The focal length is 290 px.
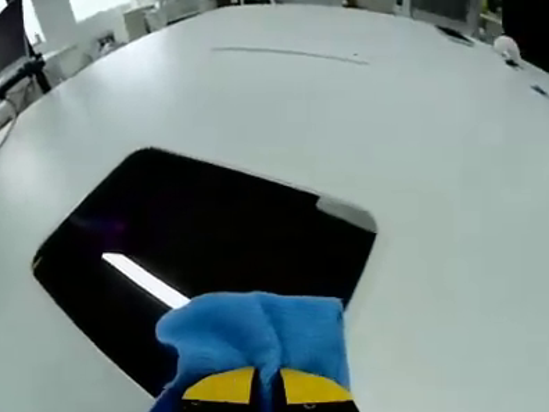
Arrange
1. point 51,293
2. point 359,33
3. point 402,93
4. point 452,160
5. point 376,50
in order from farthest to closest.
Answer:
point 359,33 → point 376,50 → point 402,93 → point 452,160 → point 51,293

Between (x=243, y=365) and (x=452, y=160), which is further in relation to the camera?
(x=452, y=160)

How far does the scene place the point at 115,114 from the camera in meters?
0.35

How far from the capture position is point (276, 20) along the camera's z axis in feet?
2.26

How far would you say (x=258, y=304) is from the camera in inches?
4.81

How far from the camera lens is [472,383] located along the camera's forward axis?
11.0 cm

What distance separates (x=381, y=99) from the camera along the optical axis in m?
0.31

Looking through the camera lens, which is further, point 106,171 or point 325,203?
point 106,171

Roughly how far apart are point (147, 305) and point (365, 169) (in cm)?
18.5

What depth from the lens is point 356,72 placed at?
0.37m

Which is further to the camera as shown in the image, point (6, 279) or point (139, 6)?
point (139, 6)

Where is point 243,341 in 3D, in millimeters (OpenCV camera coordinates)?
(-12, 56, 112)

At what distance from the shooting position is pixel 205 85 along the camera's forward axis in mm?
375

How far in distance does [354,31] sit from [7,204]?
0.71m

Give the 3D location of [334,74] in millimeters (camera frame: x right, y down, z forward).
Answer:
(84, -182, 370)

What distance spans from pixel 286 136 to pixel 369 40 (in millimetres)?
409

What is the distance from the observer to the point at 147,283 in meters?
0.16

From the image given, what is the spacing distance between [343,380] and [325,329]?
2.5cm

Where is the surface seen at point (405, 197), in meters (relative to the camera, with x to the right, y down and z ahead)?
(0.097, -0.008, 0.204)

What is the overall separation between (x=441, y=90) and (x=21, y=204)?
0.55 metres

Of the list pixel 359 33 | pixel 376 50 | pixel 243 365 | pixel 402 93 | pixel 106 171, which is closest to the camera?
pixel 243 365

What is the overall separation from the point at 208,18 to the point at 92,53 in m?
4.47

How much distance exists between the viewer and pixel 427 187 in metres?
0.21
